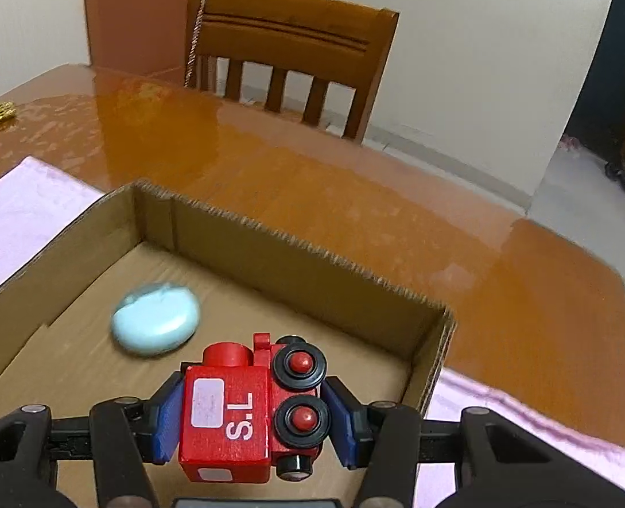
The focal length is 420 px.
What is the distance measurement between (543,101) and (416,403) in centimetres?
186.1

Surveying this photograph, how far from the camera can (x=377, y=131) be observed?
2.098 metres

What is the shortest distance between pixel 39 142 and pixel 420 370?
499 millimetres

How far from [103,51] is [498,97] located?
1681mm

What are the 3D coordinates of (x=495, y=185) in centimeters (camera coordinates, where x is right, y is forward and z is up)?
(91.4, 196.9, 34.5)

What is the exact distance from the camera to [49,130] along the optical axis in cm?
46.8

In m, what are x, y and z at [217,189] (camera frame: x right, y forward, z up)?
(-0.094, 0.420, 0.065)

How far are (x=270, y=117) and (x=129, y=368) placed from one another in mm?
393

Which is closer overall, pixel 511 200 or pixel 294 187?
pixel 294 187

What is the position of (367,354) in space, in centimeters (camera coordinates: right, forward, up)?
(4.0, 29.7, -7.1)

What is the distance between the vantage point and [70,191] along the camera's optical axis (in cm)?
38.5

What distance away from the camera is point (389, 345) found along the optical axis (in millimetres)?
295

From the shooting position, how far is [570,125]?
288.5cm

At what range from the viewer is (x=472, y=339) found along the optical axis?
33.7cm

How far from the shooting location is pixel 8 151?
1.403 ft

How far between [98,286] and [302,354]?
0.761 ft

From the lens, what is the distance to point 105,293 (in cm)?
29.4

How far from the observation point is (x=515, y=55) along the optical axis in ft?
5.059

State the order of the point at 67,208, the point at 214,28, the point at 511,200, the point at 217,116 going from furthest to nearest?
the point at 511,200 → the point at 214,28 → the point at 217,116 → the point at 67,208

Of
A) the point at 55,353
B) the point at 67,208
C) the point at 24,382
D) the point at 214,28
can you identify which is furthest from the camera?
the point at 214,28

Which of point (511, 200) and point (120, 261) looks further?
point (511, 200)

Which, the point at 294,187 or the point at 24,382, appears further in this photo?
the point at 294,187

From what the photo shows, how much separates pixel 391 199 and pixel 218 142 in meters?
0.209
